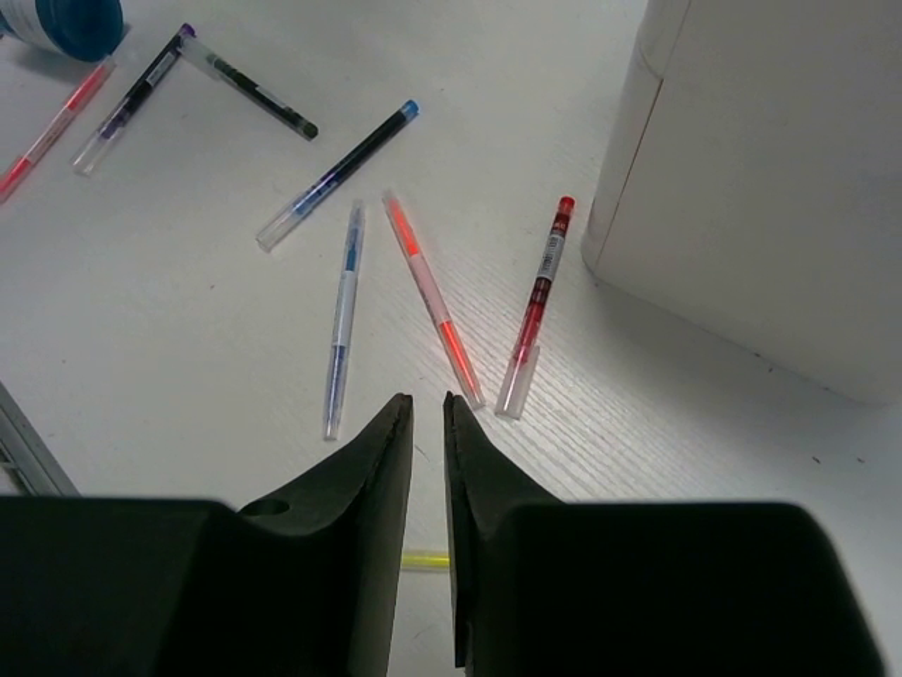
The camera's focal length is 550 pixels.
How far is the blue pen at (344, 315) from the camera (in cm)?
34.9
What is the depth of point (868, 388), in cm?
27.8
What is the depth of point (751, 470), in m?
0.288
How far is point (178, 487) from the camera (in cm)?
31.2
